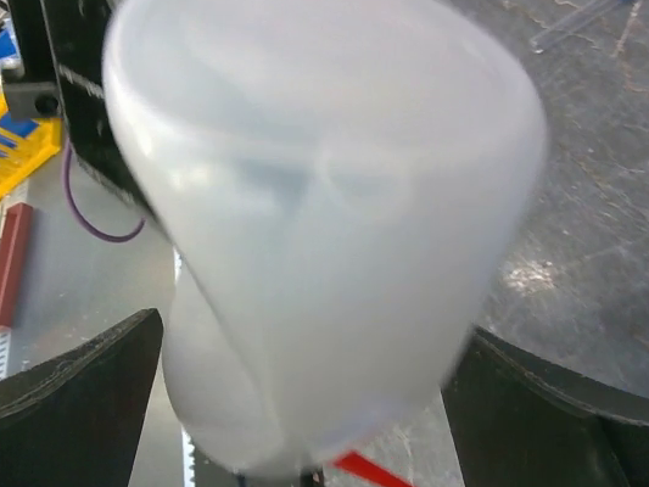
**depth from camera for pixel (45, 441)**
Roughly 3.1 in.

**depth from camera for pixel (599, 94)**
Roughly 14.1 in.

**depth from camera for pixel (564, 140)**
Roughly 14.1 in.

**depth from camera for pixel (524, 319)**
Roughly 13.1 in.

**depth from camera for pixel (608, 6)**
Roughly 14.8 in.

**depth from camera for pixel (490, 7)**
Roughly 16.9 in.

